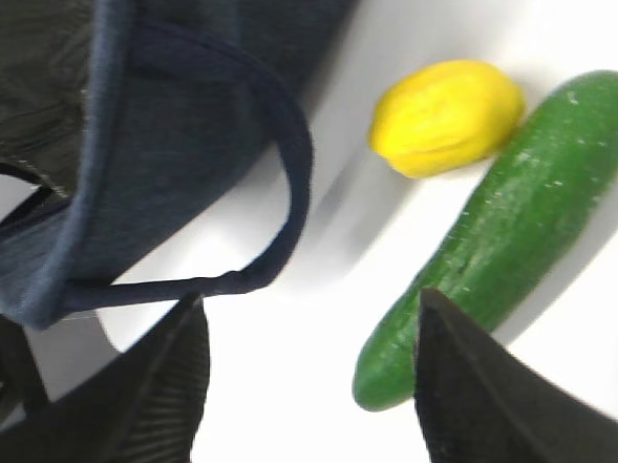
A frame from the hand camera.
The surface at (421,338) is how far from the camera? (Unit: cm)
The surface at (421,338) sits about 10.9 cm away.
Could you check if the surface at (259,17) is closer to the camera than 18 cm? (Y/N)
N
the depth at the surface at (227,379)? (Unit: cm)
Close to 35.8 cm.
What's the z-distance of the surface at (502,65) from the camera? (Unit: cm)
The surface at (502,65) sits about 23.4 cm away.
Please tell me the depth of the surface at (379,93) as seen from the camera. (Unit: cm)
28.0 cm or so.
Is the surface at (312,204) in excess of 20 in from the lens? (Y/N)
N
